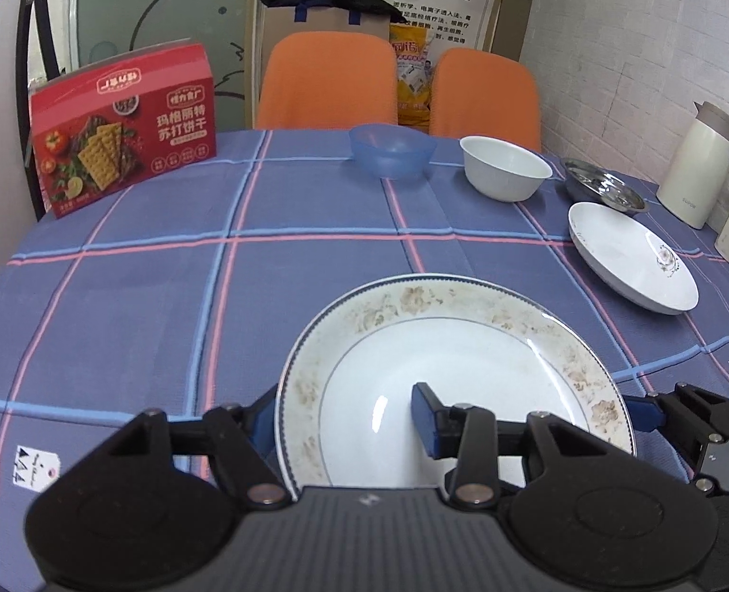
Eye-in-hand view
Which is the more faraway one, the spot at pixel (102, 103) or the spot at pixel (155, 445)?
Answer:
spot at pixel (102, 103)
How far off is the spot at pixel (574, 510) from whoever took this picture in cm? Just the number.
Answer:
4.8
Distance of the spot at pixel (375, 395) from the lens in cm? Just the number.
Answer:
15.6
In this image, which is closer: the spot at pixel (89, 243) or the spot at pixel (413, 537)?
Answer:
spot at pixel (413, 537)
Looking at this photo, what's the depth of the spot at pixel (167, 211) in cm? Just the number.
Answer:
30.0
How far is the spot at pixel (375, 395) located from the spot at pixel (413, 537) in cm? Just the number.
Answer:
10.7
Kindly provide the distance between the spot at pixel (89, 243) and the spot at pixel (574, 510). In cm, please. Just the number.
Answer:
37.6
